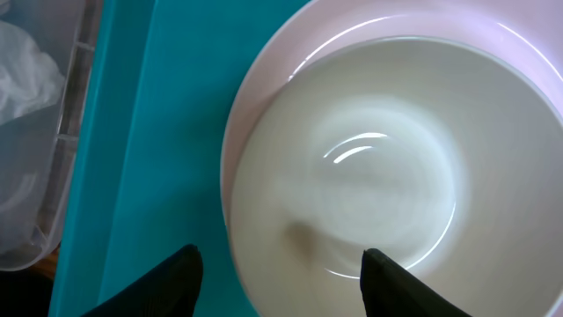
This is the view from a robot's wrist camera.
Prompt: Would turning the camera to the right make the white bowl near 401,158 drift toward the edge of the frame?
Response: no

Prompt: A vertical line starts at the photo's centre and slides sideways. To reach a side edge without ever crossing the white bowl near 401,158, which way should it slide, left or right?
Response: left

